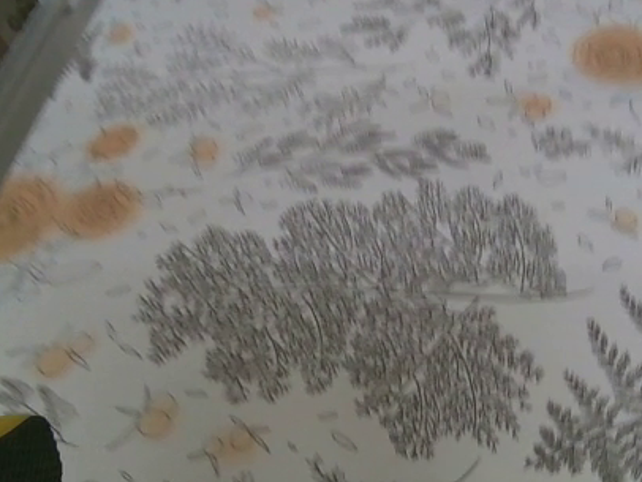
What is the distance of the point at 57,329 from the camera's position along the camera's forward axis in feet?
0.776

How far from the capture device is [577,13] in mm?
296

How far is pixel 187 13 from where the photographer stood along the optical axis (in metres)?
0.339

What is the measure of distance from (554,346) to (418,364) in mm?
46

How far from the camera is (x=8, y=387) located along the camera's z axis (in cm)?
22.6

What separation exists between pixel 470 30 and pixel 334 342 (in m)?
0.176

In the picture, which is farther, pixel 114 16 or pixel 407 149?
pixel 114 16

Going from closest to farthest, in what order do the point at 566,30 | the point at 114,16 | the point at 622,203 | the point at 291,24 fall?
the point at 622,203 < the point at 566,30 < the point at 291,24 < the point at 114,16

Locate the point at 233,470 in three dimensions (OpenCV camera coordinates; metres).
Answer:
(-0.027, 0.072, 0.198)

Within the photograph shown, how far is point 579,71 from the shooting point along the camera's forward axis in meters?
0.273

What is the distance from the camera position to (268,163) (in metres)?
0.268

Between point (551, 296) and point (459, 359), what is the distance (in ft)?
0.134

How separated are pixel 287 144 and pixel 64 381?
0.426 feet

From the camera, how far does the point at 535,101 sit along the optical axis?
0.877 feet

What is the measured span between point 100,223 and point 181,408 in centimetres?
9.3

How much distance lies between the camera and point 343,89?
0.288 m

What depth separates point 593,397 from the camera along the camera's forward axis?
0.635 feet

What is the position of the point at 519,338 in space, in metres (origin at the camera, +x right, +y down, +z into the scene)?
(0.067, 0.033, 0.208)

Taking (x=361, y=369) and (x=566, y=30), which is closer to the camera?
(x=361, y=369)

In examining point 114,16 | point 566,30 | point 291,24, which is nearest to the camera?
point 566,30

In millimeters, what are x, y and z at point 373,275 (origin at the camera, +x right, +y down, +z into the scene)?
(20, 13, 230)

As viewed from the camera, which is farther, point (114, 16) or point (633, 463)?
point (114, 16)

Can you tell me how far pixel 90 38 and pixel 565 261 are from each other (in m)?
0.272
